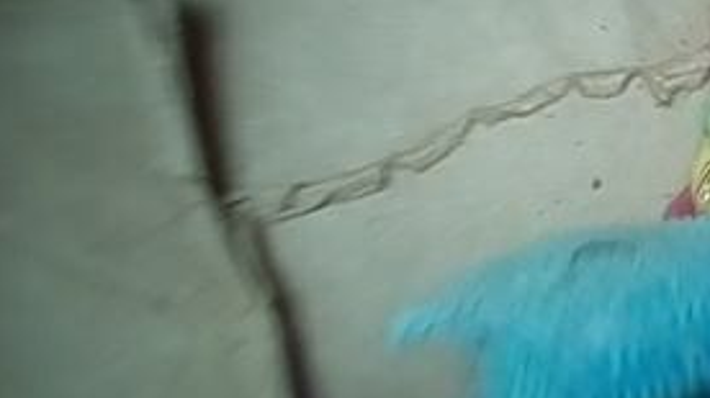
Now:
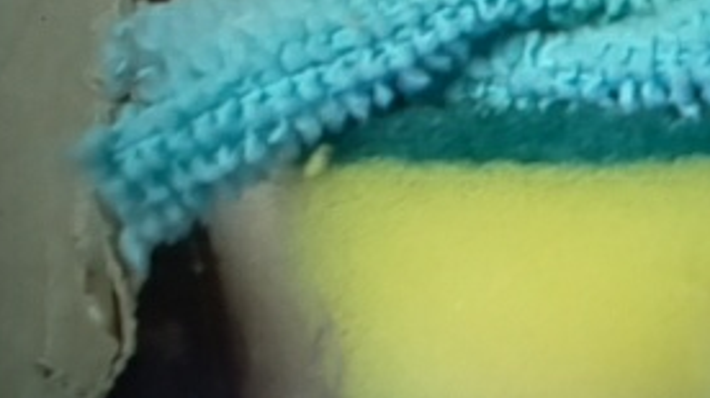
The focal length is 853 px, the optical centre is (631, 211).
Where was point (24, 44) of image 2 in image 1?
out of view
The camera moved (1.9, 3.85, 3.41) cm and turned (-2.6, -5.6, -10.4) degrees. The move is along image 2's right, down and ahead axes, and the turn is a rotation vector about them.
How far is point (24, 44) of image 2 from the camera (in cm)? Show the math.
Match in image 1: out of view, so can't triangulate
Estimated depth ≈ 11.8 cm
